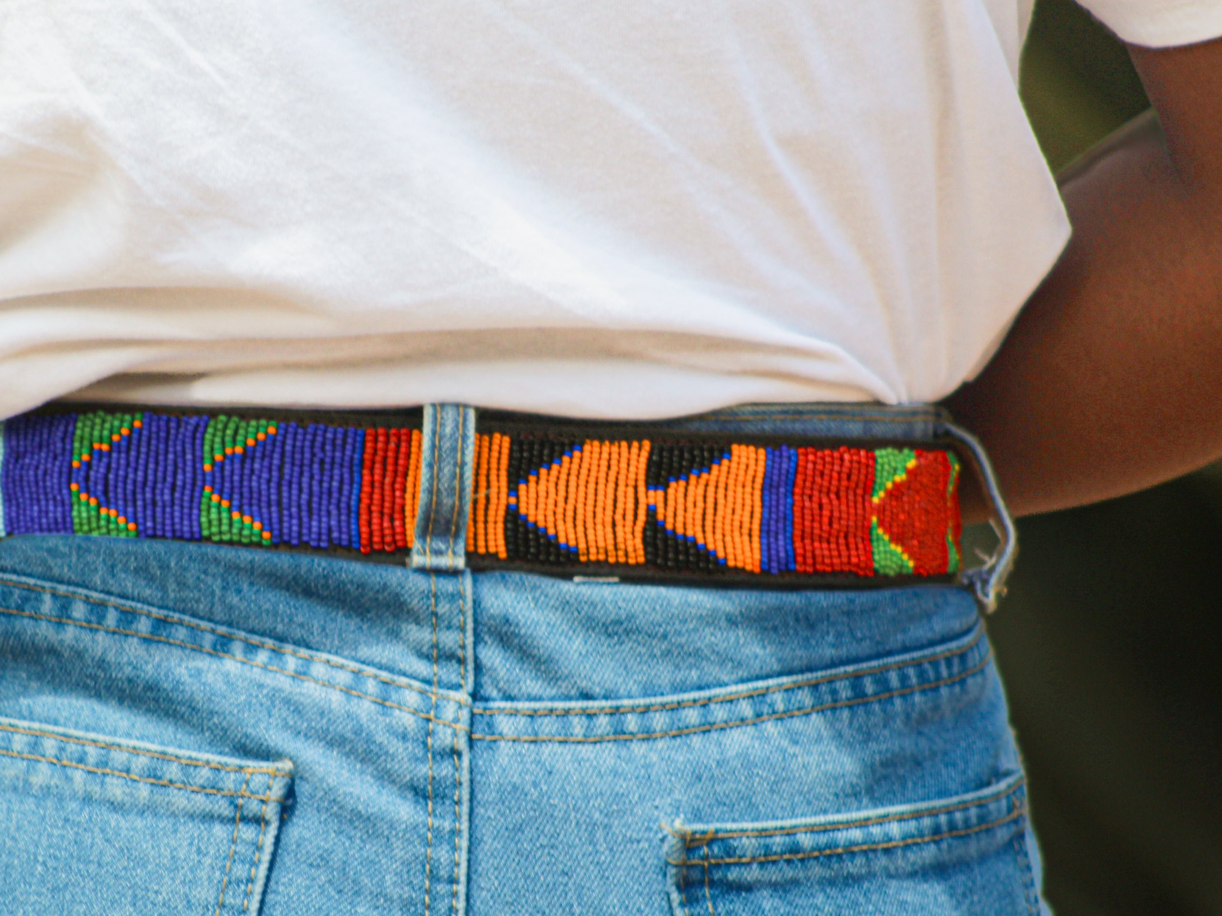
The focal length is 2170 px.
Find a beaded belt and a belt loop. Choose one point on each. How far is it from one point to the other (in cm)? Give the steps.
Beaded belt: at (514, 491), depth ~ 60.2 cm
Belt loop: at (998, 519), depth ~ 70.2 cm
Difference in the image plane ~ 16.7 cm
Depth difference = 70.2 - 60.2 = 10.0 cm
Total distance = sqrt(difference in the image plane**2 + depth difference**2) = sqrt(16.7**2 + 10.0**2) = 19.5 cm
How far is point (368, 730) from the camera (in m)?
0.584
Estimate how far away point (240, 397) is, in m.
0.621
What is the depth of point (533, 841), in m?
0.575
